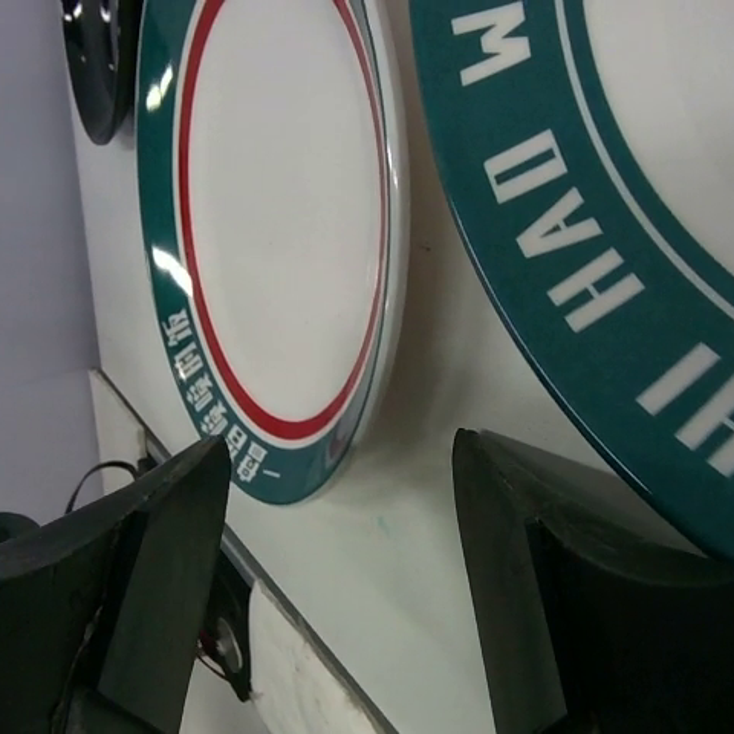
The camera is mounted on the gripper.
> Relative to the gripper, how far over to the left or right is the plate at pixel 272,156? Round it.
left 1 inch
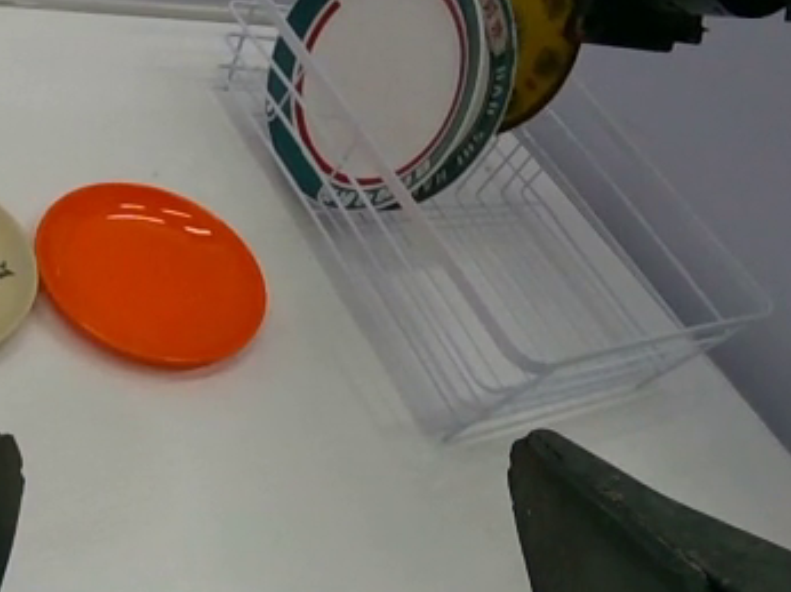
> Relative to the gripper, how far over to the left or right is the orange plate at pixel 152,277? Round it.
left 3 inches
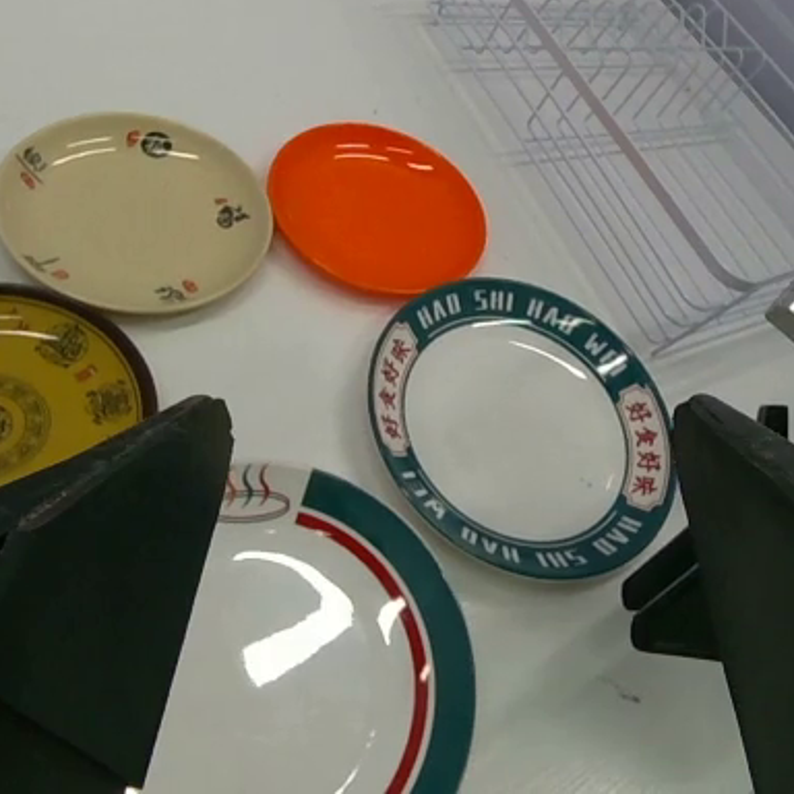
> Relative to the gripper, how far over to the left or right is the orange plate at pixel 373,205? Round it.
left 3 inches
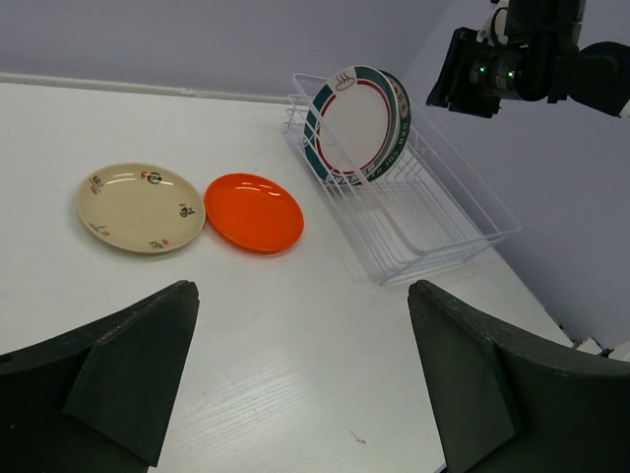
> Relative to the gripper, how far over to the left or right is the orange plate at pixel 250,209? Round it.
left 4 inches
